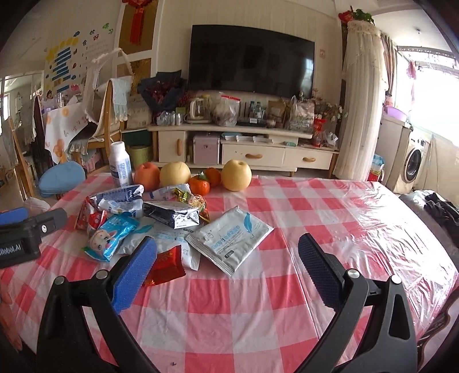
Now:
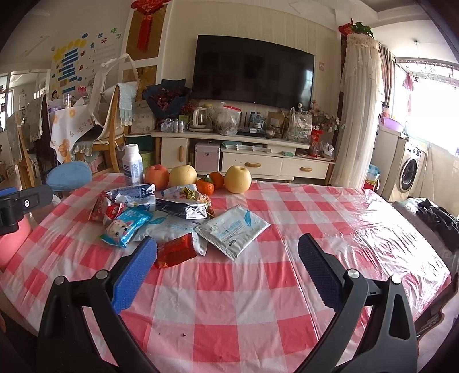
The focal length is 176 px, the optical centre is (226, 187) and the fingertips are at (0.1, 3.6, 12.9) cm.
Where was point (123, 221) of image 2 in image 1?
[107, 231]
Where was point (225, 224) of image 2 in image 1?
[221, 231]
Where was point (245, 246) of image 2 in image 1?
[245, 257]
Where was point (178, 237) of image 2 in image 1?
[165, 251]
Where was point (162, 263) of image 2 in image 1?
[148, 281]
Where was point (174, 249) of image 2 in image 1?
[160, 266]
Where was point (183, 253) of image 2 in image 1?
[170, 271]
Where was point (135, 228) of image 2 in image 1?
[119, 239]
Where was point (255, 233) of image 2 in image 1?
[256, 241]
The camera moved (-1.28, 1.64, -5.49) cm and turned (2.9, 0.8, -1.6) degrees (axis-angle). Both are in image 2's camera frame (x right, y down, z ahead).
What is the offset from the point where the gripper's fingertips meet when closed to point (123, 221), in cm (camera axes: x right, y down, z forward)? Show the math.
Same point in image 1: (107, 231)
Lens distortion: too large to triangulate
Depth by eye ~ 29.4 cm
Right of the camera ~ -20.0 cm
Down from the camera ~ 6.6 cm
From the fingertips = (right, down, depth) - fingertips = (-20.0, 6.6, 29.4) - (0.1, 3.6, 12.9) = (-20.1, 3.0, 16.5) cm
Between the fingers? no
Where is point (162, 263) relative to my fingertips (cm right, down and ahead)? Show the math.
Same point in image 1: (148, 281)
Lens distortion: too large to triangulate
Depth by eye ~ 25.2 cm
Right of the camera ~ -10.5 cm
Down from the camera ~ 12.4 cm
From the fingertips = (right, down, depth) - fingertips = (-10.5, 12.4, 25.2) - (0.1, 3.6, 12.9) = (-10.6, 8.8, 12.3) cm
Between the fingers? no
